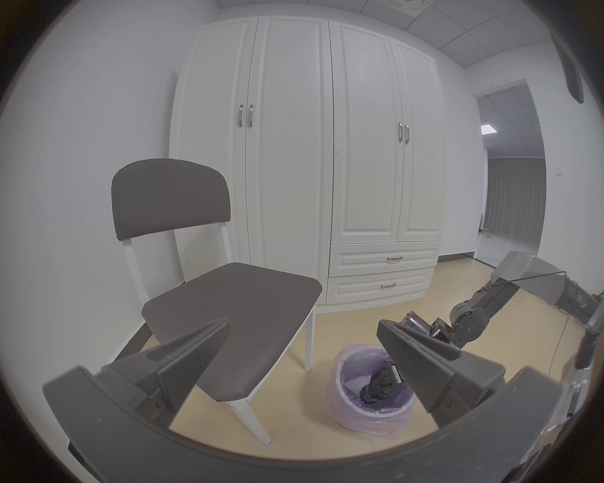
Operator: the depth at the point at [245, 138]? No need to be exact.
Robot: About 63 cm.
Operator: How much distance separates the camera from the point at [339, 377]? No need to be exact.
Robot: About 35 cm.
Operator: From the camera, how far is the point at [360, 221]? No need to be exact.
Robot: About 79 cm.
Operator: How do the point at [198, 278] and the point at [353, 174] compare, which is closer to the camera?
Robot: The point at [198, 278].
